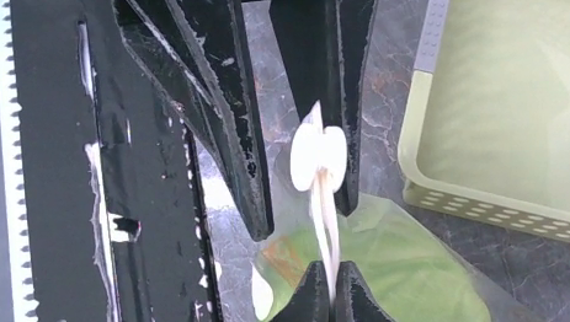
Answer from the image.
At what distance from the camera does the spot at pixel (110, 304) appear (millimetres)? Around 352 millimetres
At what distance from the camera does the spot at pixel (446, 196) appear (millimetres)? Around 286 millimetres
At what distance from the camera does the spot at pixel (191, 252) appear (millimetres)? Around 359 millimetres
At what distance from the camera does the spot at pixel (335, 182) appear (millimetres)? Around 136 millimetres
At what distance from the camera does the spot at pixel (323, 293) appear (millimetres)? Around 114 millimetres
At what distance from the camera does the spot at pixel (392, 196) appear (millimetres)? Around 358 millimetres
